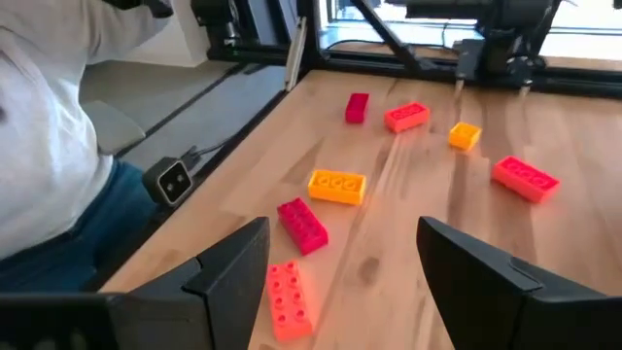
- Along the camera's depth axis, is the orange block at (293, 327) farther or closer than the orange-red block at (409, 116)? Format: JSON
- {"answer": "closer"}
- quick one: does the orange block at (293, 327) move right or left to get to the orange-red block at (409, 116)? Format: JSON
- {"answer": "right"}
- The red block at (303, 227) is the target. Which way does the orange-red block at (409, 116) have to move in the image to reach it, right or left? Format: JSON
- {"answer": "left"}
- Image-space vertical direction needed to move the orange-red block at (409, 116) onto the red block at (303, 227): up or down? Format: JSON
- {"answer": "down"}
- Toward the orange block at (293, 327), does the red block at (303, 227) need to move up or down in the image? Format: JSON
- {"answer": "down"}
